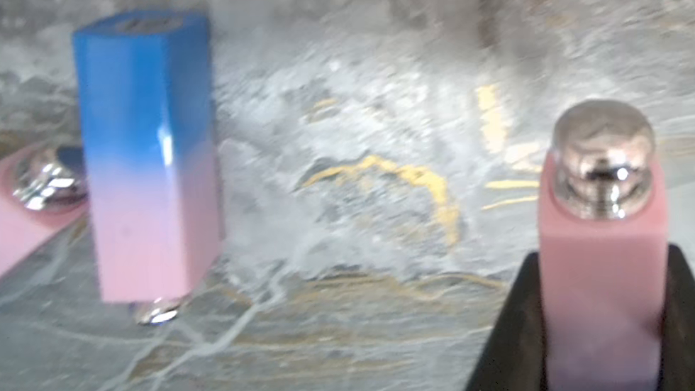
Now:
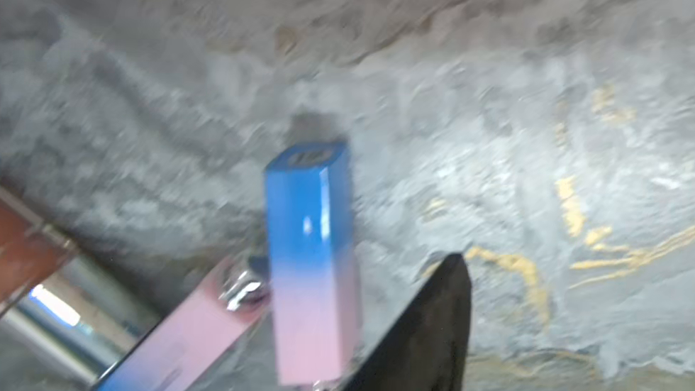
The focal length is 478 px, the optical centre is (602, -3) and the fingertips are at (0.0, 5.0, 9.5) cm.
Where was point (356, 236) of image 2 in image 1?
[219, 133]
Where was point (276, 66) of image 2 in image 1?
out of view
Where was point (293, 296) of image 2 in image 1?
[119, 198]
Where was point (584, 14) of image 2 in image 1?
out of view
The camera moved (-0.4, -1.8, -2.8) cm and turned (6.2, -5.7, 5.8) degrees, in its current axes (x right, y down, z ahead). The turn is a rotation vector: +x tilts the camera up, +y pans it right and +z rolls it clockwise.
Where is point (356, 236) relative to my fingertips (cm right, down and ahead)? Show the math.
In image 1: (219, 133)
Lens distortion: small
Without the rotation = (219, 133) rotated by (-6.2, 5.7, -5.8) degrees = (296, 214)
Disparity in x = 296 - 356 = -60 px
Pixels from centre = 296 - 602 = -306 px
Depth = (focal length * move right - pixels from centre * move ahead) / disparity = (478 * (-0.4) - (-306) * (-2.8)) / (-60) = (-191.2 - 856.8) / (-60) = -1048 / (-60) = 17.5 cm
Right of the camera: about -9.0 cm
Down from the camera: about 8.2 cm
From the fingertips = (right, down, depth) - fingertips = (-9.0, 8.2, 17.5) - (0.0, 5.0, 9.5) = (-9.0, 3.2, 8.0) cm
Between the fingers? no
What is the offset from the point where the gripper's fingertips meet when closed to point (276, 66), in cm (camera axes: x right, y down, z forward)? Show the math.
In image 1: out of view, so can't triangulate
Depth by eye: about 15.8 cm
Right of the camera: about -10.7 cm
Down from the camera: about 2.1 cm
From the fingertips = (right, down, depth) - fingertips = (-10.7, 2.1, 15.8) - (0.0, 5.0, 9.5) = (-10.7, -2.9, 6.3) cm
Between the fingers? no
